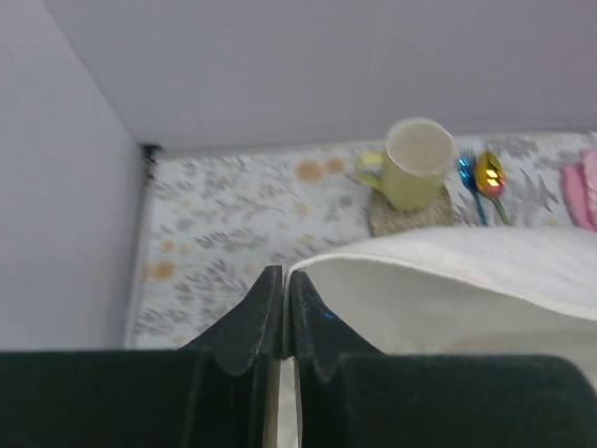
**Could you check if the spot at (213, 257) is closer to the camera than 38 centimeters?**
no

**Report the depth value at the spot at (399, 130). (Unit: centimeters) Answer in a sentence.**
The spot at (399, 130) appears at a camera distance of 52.1 centimeters.

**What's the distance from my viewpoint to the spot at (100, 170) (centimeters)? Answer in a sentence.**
Looking through the camera, the spot at (100, 170) is about 55.2 centimeters away.

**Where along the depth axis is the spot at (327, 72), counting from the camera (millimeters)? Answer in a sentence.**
The distance from the camera to the spot at (327, 72) is 560 millimeters.

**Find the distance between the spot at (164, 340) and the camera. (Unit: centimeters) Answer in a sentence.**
From where the picture was taken, the spot at (164, 340) is about 53.7 centimeters away.

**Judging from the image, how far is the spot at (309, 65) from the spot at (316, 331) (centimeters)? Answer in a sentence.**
A straight line from the spot at (309, 65) to the spot at (316, 331) would be 51.5 centimeters long.

